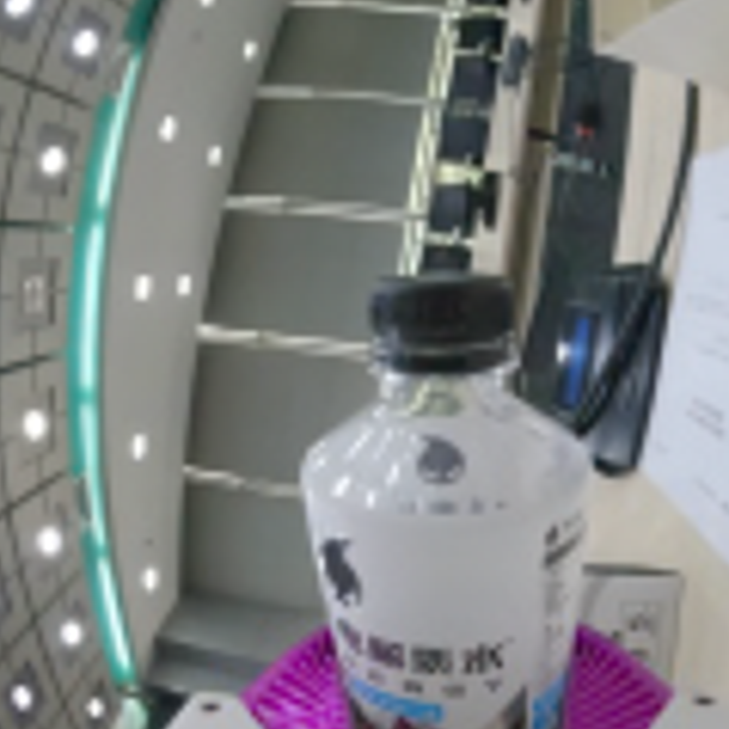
Estimate how far the point at x=676, y=529 lies from the point at x=487, y=254 in the physical scene. [metres] No need to be exact. -> 1.6
closest to cam between the point at x=640, y=205 and the point at x=266, y=9? -> point at x=640, y=205
Depth check: which is nearer the camera, the point at x=119, y=523 or the point at x=676, y=529? -> point at x=676, y=529
I'd like to know how much farther the point at x=407, y=113 is than the point at x=487, y=254 from where the camera is. [metres] No need to be exact. -> 3.1
Checking: how far is the point at x=211, y=223 from my camera right now, in metres? No need to be exact. -> 4.9
In three-dimensional space, how far apart are the point at x=211, y=223 and the point at x=407, y=113, in metres? No need to be exact. -> 2.2
